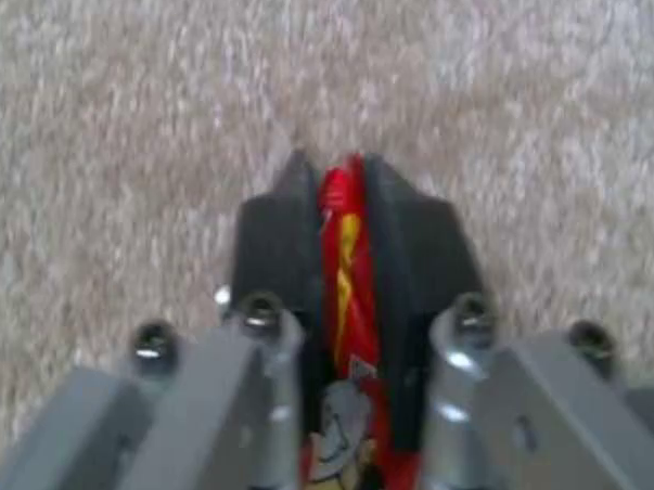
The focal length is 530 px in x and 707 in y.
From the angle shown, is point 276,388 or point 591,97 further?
point 591,97

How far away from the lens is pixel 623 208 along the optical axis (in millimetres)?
167

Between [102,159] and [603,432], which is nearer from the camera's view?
[603,432]

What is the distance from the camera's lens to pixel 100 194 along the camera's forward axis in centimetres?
15.4

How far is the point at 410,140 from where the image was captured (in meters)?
0.16

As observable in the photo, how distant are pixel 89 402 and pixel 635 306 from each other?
155 mm

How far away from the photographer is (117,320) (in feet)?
0.50

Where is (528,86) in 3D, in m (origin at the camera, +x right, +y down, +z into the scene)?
(0.062, -0.037, 0.165)

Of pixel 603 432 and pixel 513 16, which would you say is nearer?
pixel 603 432

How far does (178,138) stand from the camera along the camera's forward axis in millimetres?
157

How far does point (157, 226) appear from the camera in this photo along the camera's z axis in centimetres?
15.5

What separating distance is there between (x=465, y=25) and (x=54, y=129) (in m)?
0.13

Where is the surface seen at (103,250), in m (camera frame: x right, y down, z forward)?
(-0.066, 0.001, 0.153)

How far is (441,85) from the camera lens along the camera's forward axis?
0.16 meters

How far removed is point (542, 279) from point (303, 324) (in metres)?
0.10

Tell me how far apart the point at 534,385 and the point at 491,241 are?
0.09 metres

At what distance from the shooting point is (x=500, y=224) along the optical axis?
0.16m

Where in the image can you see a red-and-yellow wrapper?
(341, 271)
